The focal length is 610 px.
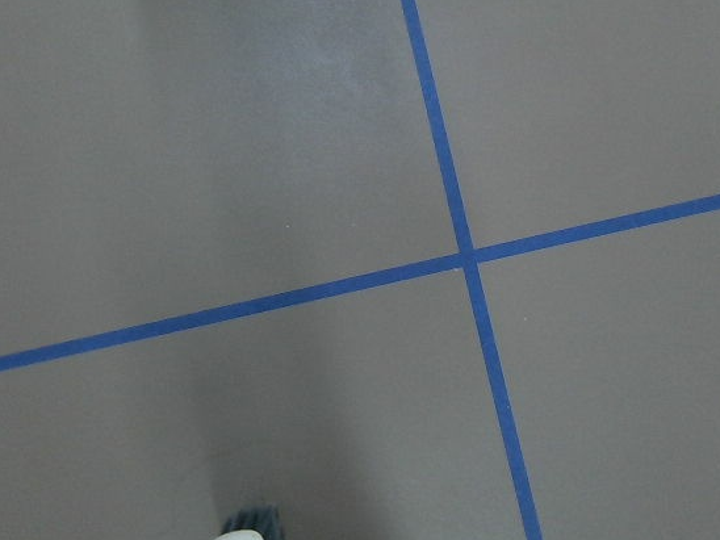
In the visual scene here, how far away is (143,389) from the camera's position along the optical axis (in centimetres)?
41.6

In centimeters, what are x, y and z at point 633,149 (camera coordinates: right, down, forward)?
(18.6, -8.2, 40.6)

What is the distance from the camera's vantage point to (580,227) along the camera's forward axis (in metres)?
0.404

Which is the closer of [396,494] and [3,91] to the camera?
[396,494]

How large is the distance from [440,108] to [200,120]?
0.169 meters

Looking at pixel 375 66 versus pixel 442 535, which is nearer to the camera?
pixel 442 535

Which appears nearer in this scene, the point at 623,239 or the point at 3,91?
the point at 623,239

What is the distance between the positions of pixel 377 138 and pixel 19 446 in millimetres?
322

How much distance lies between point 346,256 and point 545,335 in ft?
0.470

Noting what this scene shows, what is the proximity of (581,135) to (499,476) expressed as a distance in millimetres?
234

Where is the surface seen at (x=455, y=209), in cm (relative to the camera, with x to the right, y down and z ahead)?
(6.5, -4.1, 41.2)

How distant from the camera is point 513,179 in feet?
1.348

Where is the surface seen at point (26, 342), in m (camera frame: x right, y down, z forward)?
(-0.229, 0.050, 0.424)

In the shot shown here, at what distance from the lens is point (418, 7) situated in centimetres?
42.6

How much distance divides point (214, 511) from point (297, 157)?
24.5 centimetres

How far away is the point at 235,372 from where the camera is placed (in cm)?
41.2

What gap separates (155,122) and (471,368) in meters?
0.278

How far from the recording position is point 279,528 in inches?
15.69

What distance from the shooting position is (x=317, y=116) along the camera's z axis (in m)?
0.425

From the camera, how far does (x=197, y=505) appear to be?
0.406 meters

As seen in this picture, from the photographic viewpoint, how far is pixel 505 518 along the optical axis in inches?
15.32
